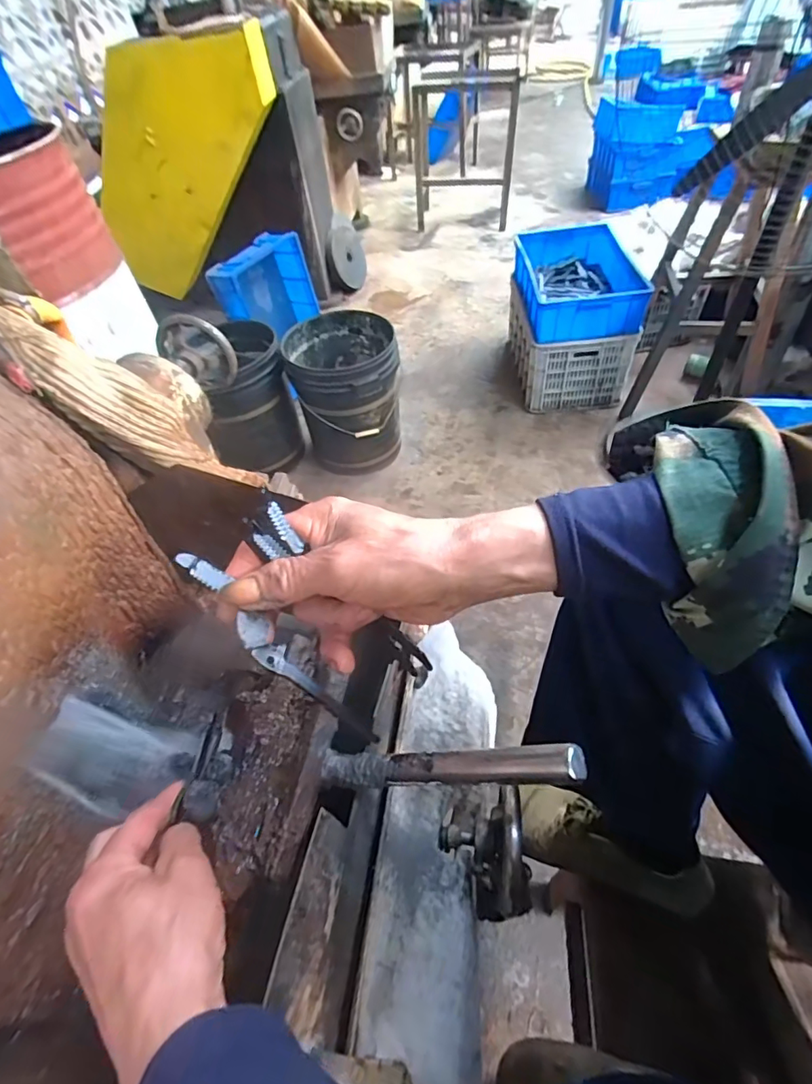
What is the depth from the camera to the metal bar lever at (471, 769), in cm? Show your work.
Opposite edges: (321, 769), (585, 764)
Physical size parallel to the image plane ≈ 16.0 cm
Size in the image = √((585 − 321)² + (769 − 764)²) = 264 px
Focal length ≈ 510 px
Distance = focal length × physical size ÷ size in the image = 510 × 16.0 ÷ 264 = 30.9 cm
